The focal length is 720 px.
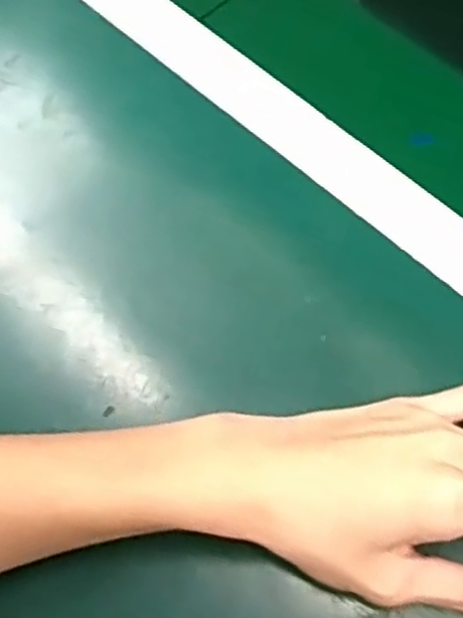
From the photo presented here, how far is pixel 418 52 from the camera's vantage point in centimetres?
49.9

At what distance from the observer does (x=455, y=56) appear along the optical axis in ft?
4.68

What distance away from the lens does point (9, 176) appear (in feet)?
2.42

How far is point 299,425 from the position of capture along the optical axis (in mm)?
339

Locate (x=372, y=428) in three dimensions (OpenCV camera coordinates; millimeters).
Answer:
(66, 54, 326)

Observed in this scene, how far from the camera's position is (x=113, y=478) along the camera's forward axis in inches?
13.86

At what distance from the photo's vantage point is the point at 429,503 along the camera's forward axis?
303mm

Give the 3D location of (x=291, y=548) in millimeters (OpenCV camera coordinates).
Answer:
(28, 103, 323)

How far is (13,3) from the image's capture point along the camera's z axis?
2.143ft

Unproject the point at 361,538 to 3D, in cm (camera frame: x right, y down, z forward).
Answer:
(5.7, 9.7, 31.1)

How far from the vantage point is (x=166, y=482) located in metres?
0.35

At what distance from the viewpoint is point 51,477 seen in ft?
1.17
